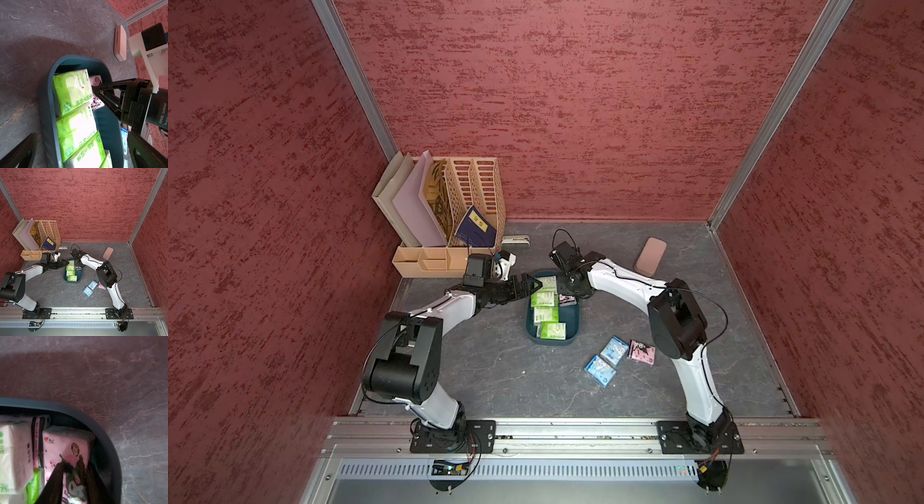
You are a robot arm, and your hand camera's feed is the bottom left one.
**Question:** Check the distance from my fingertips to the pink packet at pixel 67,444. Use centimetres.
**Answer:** 2.6

